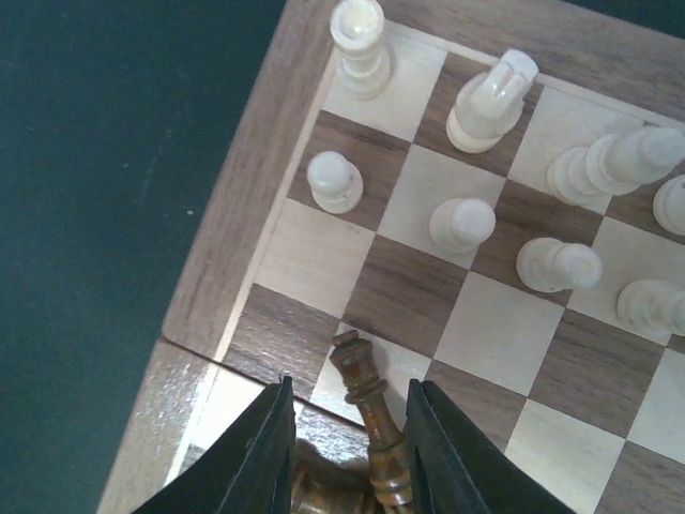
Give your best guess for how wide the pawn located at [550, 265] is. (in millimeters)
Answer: 13 millimeters
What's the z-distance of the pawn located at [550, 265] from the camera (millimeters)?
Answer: 105 millimeters
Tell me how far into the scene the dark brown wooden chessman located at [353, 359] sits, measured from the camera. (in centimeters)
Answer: 13 centimeters
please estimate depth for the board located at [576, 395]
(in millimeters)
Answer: 125 millimeters
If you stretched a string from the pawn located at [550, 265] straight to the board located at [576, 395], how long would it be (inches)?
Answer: 2 inches
